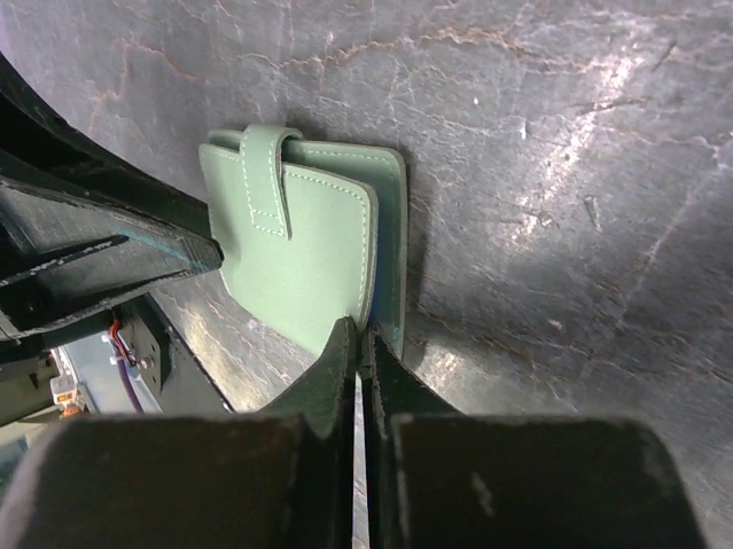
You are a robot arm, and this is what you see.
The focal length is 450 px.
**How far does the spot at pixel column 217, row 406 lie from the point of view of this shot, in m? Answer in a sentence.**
From the lens, the spot at pixel column 217, row 406 is about 0.300 meters away.

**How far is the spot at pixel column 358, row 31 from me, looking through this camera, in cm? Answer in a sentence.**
Seen from the camera, the spot at pixel column 358, row 31 lies at a depth of 12.9 centimeters.

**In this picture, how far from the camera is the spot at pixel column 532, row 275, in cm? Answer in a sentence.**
In this image, the depth of the spot at pixel column 532, row 275 is roughly 11.3 centimeters.

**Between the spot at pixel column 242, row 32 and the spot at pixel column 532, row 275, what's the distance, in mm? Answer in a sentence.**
The straight-line distance between the spot at pixel column 242, row 32 and the spot at pixel column 532, row 275 is 137 millimeters.

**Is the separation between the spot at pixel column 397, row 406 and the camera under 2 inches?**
Nope.

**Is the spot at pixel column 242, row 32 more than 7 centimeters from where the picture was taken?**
Yep.

